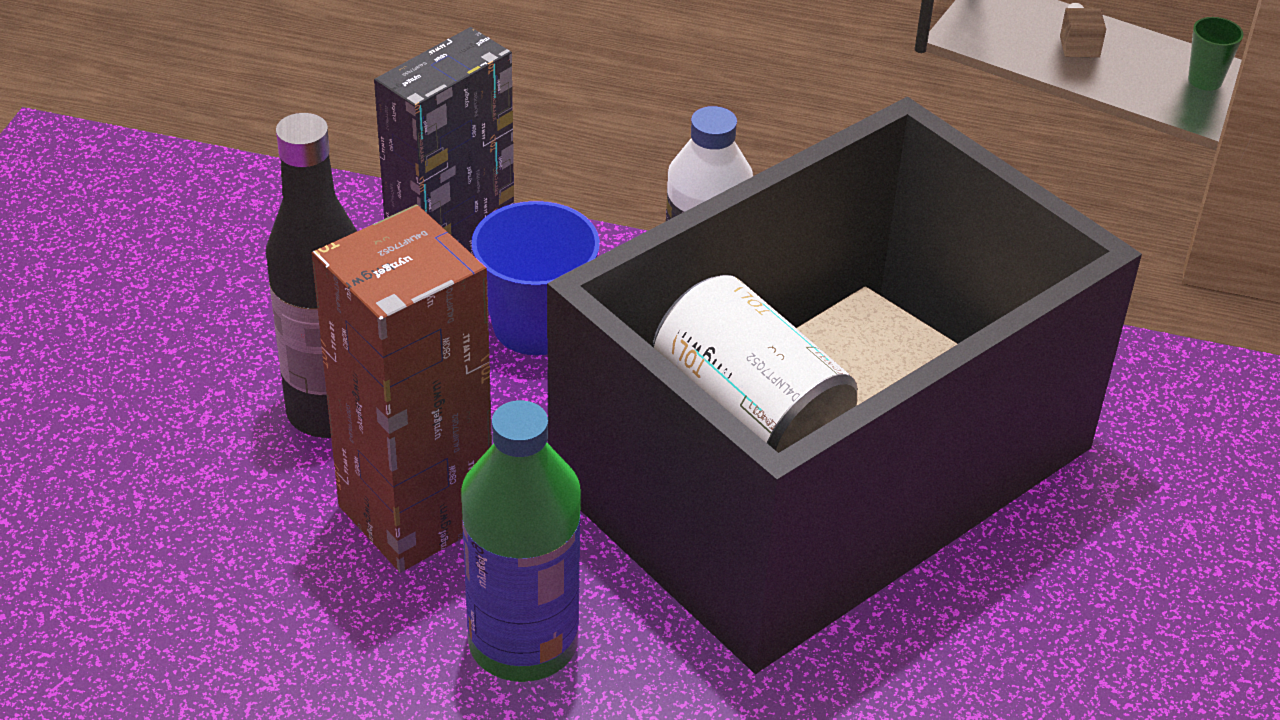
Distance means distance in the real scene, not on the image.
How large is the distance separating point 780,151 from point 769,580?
1.690 m

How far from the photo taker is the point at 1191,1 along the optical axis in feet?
10.155

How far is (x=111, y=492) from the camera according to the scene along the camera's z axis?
131.3 centimetres

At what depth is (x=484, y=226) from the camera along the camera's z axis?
1.397 metres

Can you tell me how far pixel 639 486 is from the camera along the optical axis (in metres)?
1.235

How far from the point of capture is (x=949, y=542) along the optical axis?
130.1 cm

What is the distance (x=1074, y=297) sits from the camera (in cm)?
122.2

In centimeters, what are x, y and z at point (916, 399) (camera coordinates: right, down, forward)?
(15.5, 2.2, 116.1)

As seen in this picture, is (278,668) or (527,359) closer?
(278,668)

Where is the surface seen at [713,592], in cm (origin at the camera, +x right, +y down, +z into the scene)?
(4.3, 13.7, 122.0)

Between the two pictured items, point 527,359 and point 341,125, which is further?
point 341,125

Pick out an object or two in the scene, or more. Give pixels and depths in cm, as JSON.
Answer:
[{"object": "can", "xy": [753, 362], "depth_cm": 119.9}]

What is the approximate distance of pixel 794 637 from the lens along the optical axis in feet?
4.037

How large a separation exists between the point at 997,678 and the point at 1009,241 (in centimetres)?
28.2

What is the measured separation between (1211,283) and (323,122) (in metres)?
1.665

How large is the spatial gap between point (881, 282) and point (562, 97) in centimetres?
149.2

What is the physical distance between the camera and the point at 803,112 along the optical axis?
9.410ft

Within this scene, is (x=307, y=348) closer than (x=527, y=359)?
Yes
